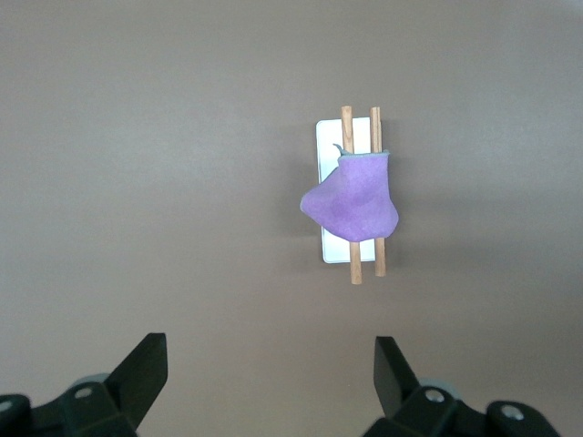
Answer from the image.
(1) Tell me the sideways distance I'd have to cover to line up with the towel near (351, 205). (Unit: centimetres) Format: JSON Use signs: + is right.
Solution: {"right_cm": 8.5}
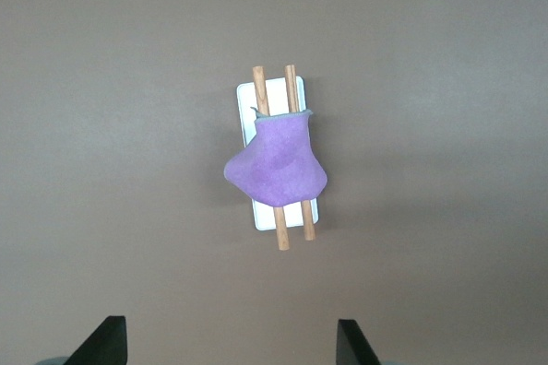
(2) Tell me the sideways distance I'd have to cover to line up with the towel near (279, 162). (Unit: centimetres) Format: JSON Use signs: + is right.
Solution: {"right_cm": 4.0}
